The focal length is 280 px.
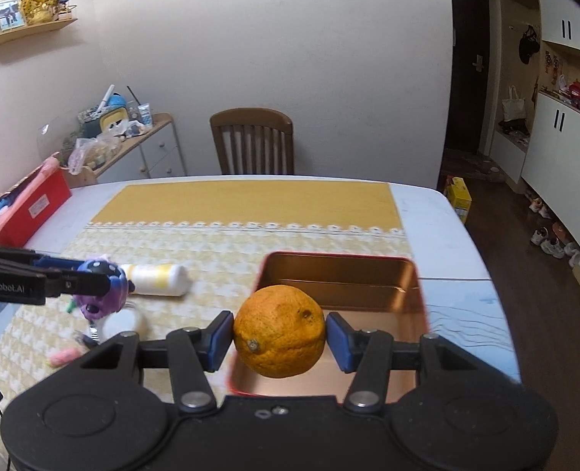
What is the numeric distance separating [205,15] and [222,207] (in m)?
0.984

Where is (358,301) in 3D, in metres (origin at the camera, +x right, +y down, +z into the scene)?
(0.089, 0.085, 0.355)

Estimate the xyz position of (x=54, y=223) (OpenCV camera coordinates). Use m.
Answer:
(-0.660, -0.045, 0.600)

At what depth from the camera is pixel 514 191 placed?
1.959 m

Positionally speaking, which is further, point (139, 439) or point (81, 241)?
point (81, 241)

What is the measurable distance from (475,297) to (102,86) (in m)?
1.610

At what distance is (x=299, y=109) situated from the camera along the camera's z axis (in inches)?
45.71

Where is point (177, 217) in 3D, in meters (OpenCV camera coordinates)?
(-0.224, -0.039, 0.541)

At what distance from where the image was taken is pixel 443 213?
49.9 cm

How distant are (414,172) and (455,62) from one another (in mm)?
1837

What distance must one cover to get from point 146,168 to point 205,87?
45.2 cm

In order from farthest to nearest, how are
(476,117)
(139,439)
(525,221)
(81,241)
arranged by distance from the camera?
(476,117)
(525,221)
(81,241)
(139,439)

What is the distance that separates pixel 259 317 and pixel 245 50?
4.009ft

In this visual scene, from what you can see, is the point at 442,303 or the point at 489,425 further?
the point at 442,303

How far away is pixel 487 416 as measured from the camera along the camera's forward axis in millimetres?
41

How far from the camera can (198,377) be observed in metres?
0.063

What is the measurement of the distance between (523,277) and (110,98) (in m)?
2.395

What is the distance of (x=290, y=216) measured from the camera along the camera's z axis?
509mm

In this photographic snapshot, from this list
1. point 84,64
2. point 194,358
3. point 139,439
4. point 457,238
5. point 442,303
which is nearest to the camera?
point 139,439

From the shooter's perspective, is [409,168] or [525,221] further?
[525,221]

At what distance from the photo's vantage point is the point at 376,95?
1074 millimetres

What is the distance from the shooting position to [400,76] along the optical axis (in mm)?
999

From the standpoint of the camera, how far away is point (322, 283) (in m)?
0.365
